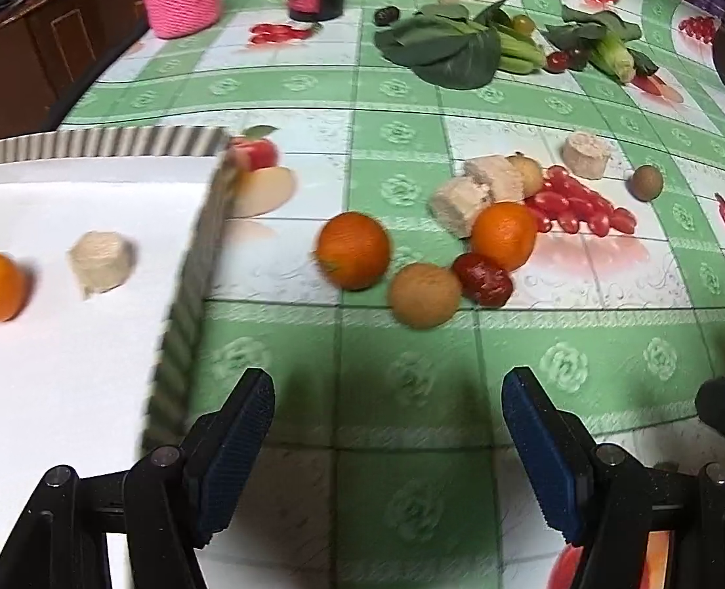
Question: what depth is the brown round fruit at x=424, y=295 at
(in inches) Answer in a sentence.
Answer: I'd say 5.9 inches.

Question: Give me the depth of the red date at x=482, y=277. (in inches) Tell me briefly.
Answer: Looks like 6.3 inches.

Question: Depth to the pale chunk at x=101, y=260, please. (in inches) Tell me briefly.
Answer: Maybe 6.2 inches.

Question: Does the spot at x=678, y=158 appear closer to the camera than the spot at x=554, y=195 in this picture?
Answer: no

